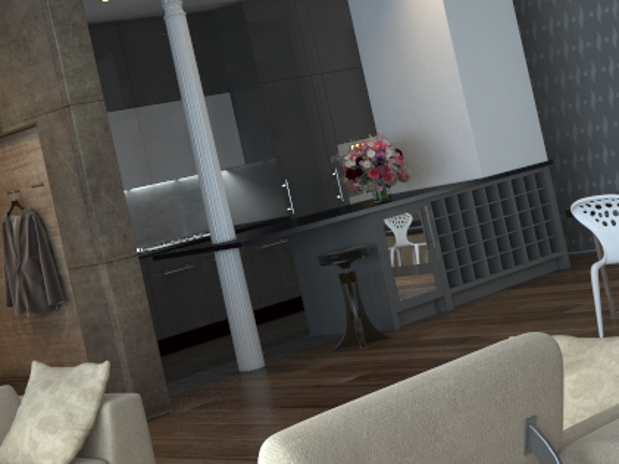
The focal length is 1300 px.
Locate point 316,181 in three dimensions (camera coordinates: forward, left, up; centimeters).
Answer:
(1268, -7, 49)

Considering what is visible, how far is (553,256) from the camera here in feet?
37.4

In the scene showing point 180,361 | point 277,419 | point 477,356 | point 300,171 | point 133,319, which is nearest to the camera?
point 477,356

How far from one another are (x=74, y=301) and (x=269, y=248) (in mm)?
3828

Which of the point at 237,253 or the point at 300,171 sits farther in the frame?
the point at 300,171

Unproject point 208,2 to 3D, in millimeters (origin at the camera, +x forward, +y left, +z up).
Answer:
(11880, 928, 2112)

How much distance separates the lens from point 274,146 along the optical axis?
12328mm

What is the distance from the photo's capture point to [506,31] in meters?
11.2

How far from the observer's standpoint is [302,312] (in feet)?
40.4

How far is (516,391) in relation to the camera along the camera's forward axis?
101 inches

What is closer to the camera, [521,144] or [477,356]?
[477,356]

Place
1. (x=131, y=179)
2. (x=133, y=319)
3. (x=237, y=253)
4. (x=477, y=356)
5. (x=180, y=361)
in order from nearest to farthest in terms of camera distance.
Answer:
(x=477, y=356) → (x=133, y=319) → (x=237, y=253) → (x=180, y=361) → (x=131, y=179)

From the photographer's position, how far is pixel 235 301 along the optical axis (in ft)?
30.6

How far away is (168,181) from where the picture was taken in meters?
12.2

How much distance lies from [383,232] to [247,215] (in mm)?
3057

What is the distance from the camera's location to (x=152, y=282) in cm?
1113

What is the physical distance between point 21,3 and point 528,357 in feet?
20.3

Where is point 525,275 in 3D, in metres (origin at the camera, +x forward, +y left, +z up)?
(11.21, -1.79, -0.36)

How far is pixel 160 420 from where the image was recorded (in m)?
8.06

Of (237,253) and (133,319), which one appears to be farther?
(237,253)

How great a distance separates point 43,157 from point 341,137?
16.4 feet

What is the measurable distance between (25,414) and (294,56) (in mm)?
7765

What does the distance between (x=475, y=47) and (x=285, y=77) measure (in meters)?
2.27
